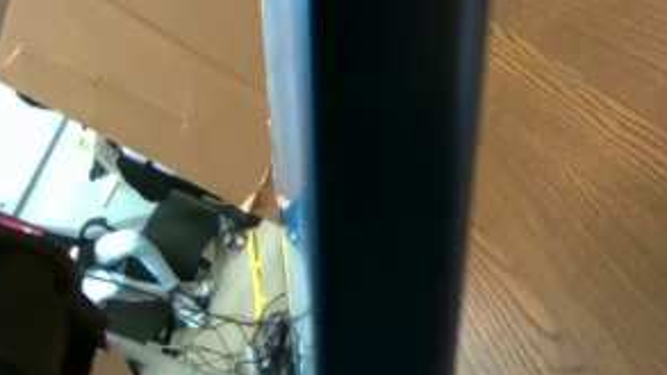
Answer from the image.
depth from camera for the spot at x=515, y=35
(in millimeters)
823 mm

Is the spot at x=114, y=296 nearer to the point the photo was taken from than the spot at x=554, y=126?
no

Is the spot at x=178, y=126 further back in the scene than the spot at x=176, y=307?
no

So how far away from us is the spot at x=251, y=14 in this picture (millimeters)?
927 mm

Report the point-to-point distance between the spot at x=178, y=126 and the spot at x=176, y=307. (in millimeters)
2888 mm

